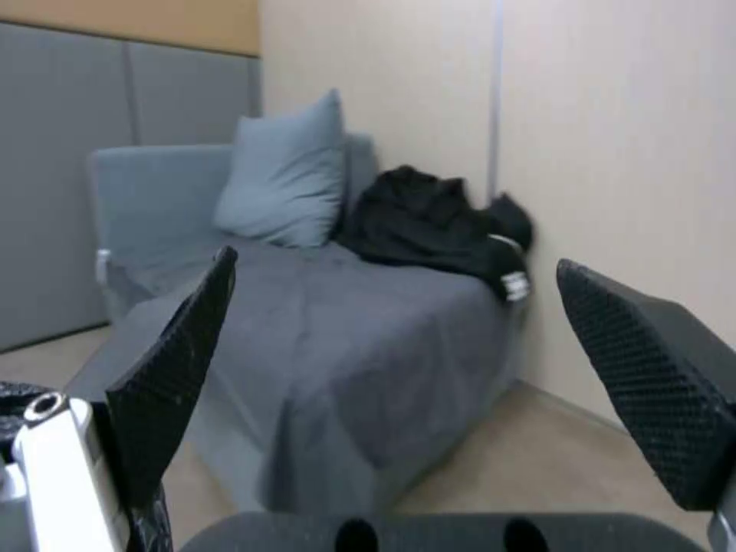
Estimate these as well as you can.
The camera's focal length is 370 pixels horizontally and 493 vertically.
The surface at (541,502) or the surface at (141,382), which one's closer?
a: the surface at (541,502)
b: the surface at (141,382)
b

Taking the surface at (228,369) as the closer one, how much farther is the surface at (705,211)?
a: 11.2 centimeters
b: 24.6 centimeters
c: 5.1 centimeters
a

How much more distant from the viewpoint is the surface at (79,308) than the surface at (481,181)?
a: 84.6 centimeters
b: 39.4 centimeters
b

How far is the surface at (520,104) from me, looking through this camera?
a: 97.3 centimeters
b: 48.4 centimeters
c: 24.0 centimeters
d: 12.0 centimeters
a

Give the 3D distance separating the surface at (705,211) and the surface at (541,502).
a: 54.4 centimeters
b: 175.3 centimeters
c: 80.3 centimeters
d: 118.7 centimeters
a

